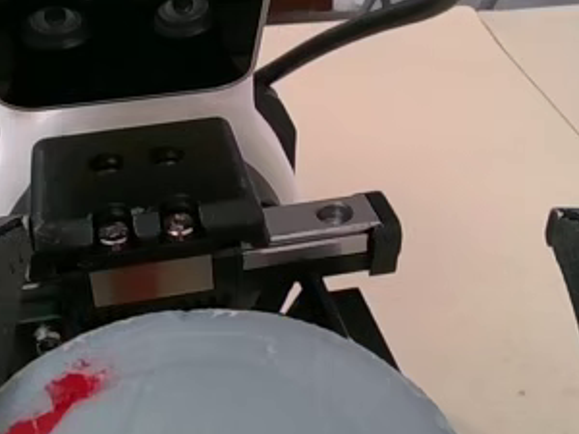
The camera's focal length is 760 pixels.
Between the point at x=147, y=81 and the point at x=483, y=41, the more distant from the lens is the point at x=483, y=41.
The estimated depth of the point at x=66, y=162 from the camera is 5 in.
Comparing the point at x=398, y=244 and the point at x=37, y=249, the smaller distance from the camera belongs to the point at x=37, y=249.
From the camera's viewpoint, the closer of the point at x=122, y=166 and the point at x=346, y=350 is the point at x=346, y=350.
